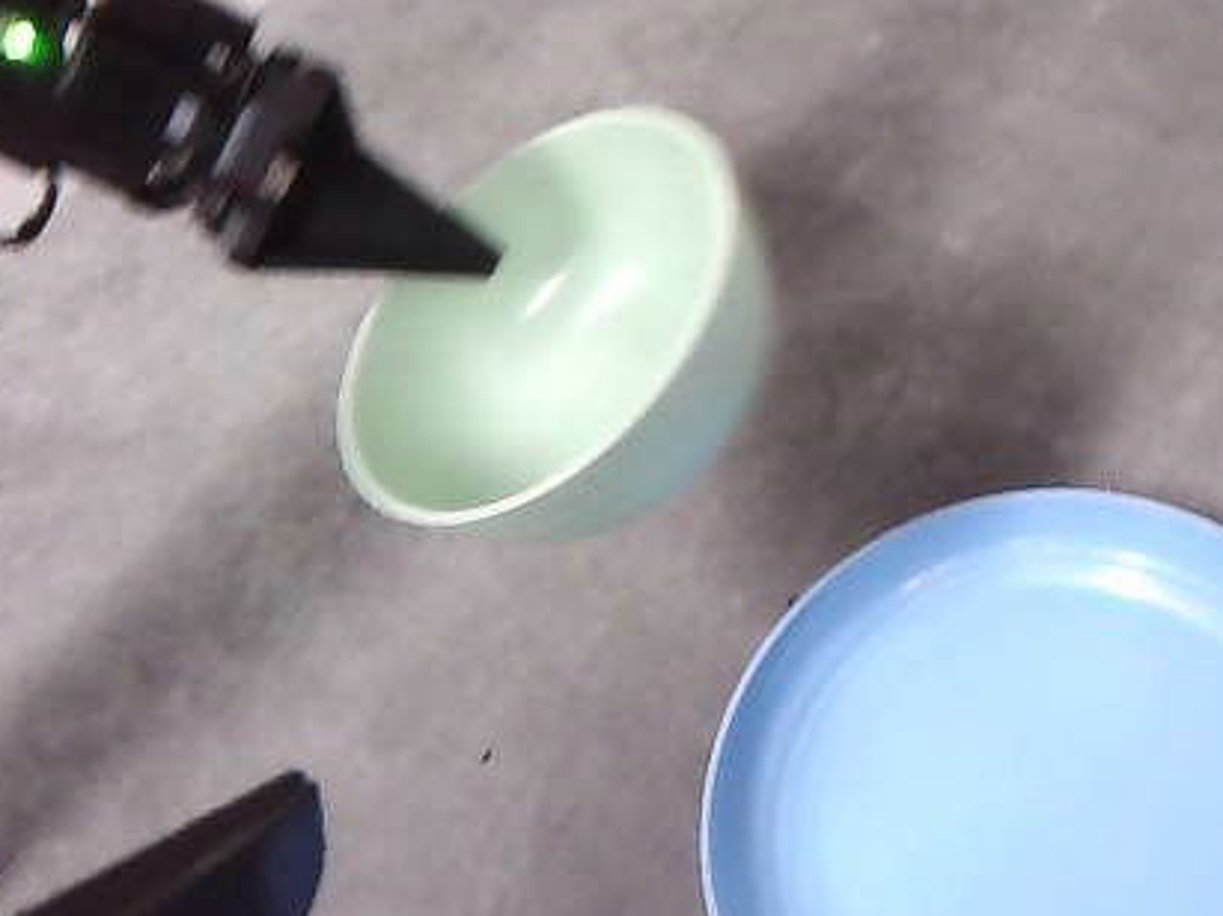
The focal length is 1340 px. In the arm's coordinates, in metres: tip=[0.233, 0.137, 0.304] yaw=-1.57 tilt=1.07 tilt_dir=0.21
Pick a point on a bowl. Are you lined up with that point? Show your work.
Bowl: at (554, 322)
Spot straight below the gripper: below the picture
Error right in the picture ≈ -0.144 m
Error up in the picture ≈ 0.252 m
Picture right, in the arm's axes = (cos(yaw), sin(yaw)) = (cos(-1.57), sin(-1.57)) = (0.001, -1.000)
Picture up, in the arm's axes = (-sin(yaw), cos(yaw)) = (1.000, 0.001)
Move = error right * picture right + error up * picture up = -0.144 * (0.001, -1.000) + 0.252 * (1.000, 0.001) = (0.252, 0.144) m
Goal = tip + move = (0.233, 0.137) + (0.252, 0.144) = (0.485, 0.281) m
Length of the move = sqrt(0.252^2 + 0.144^2) = 0.290 m
Lined up (within 0.02 m)? 0.290 >= 0.02, so no
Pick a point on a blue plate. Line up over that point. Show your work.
Blue plate: at (1054, 822)
Spot straight below the gripper: below the picture
Error right in the picture ≈ -0.022 m
Error up in the picture ≈ 0.114 m
Picture right, in the arm's axes = (cos(yaw), sin(yaw)) = (cos(-1.57), sin(-1.57)) = (0.001, -1.000)
Picture up, in the arm's axes = (-sin(yaw), cos(yaw)) = (1.000, 0.001)
Move = error right * picture right + error up * picture up = -0.022 * (0.001, -1.000) + 0.114 * (1.000, 0.001) = (0.114, 0.022) m
Goal = tip + move = (0.233, 0.137) + (0.114, 0.022) = (0.347, 0.159) m
Length of the move = sqrt(0.114^2 + 0.022^2) = 0.116 m
Lined up to begin with (within 0.02 m)? 0.116 >= 0.02, so no
